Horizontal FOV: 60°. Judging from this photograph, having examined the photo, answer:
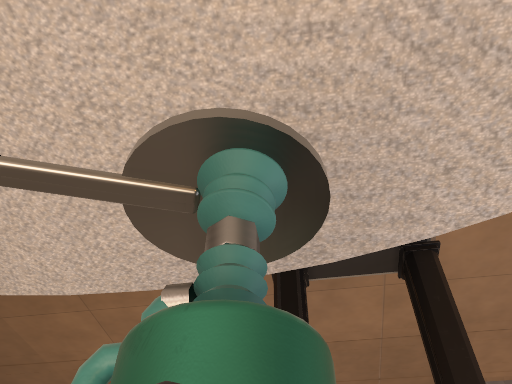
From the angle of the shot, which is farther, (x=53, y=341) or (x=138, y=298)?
(x=53, y=341)

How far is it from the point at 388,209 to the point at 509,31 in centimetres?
14.5

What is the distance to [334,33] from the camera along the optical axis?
0.25 metres

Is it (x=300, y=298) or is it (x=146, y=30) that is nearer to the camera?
(x=146, y=30)

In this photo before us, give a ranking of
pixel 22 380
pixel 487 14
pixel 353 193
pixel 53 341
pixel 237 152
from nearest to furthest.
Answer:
pixel 237 152
pixel 487 14
pixel 353 193
pixel 53 341
pixel 22 380

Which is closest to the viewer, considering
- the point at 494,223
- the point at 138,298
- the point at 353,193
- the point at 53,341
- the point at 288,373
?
the point at 288,373

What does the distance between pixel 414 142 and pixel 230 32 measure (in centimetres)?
14.3

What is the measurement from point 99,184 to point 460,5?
216 millimetres

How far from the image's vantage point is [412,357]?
207.1 cm

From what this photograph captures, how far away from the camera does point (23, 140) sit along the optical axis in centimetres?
30.1

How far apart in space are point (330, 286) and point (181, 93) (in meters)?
1.53

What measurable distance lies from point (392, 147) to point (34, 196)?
0.872ft

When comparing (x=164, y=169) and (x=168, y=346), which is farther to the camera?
(x=164, y=169)

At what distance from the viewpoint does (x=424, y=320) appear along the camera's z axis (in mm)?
1025

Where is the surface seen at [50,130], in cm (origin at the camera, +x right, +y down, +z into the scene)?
(-13.7, -4.1, 29.5)

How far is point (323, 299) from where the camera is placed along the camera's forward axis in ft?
5.79

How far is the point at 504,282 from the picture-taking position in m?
1.67

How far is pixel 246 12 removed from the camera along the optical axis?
24.1 centimetres

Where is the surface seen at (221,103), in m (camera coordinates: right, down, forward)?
(-0.022, -0.056, 0.280)

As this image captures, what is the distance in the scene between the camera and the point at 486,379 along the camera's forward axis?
221.2cm

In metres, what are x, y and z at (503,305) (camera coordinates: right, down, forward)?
(0.994, 0.456, 1.777)

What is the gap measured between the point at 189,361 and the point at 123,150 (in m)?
0.26

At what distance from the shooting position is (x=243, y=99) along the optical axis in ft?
0.91
